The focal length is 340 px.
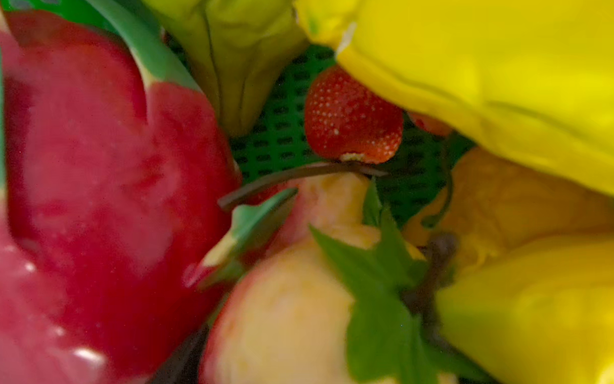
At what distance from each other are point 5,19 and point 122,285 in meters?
0.069

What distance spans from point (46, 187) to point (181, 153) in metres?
0.031

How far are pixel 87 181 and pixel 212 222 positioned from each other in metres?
0.033

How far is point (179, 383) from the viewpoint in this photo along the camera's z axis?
7.9 centimetres

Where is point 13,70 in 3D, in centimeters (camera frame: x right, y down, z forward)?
(-7.0, -2.8, 8.2)

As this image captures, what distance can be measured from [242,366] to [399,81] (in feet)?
0.196

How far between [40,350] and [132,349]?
0.019 meters

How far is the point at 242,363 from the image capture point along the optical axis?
0.073m

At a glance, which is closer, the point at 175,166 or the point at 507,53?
the point at 507,53

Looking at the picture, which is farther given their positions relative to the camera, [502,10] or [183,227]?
[183,227]

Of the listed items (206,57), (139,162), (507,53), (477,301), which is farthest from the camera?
(206,57)

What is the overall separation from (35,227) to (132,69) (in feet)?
0.148

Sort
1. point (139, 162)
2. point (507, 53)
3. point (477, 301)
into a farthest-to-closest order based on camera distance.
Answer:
point (139, 162), point (477, 301), point (507, 53)

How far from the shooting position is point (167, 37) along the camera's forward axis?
0.385ft

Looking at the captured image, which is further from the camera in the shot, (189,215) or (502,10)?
(189,215)

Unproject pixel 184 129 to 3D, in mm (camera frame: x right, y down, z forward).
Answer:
(-35, -17, 99)

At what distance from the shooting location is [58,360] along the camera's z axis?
8.4 centimetres

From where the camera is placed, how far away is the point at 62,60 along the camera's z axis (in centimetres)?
8.6

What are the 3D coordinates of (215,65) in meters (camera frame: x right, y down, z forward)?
(-0.032, -0.041, 0.115)

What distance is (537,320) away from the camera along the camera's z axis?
0.204 ft

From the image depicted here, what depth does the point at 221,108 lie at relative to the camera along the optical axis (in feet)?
0.431

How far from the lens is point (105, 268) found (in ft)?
0.279

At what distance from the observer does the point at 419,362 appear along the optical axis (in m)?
0.069
